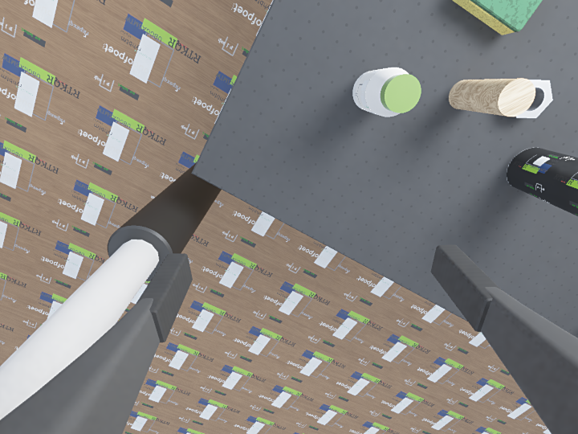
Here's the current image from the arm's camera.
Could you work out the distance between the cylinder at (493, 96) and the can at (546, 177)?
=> 12.3 cm
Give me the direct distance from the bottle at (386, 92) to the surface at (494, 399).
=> 224.2 cm
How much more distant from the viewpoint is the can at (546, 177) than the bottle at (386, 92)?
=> 7.2 cm
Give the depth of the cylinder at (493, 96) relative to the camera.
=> 26.5 cm
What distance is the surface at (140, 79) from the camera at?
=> 103.7 cm
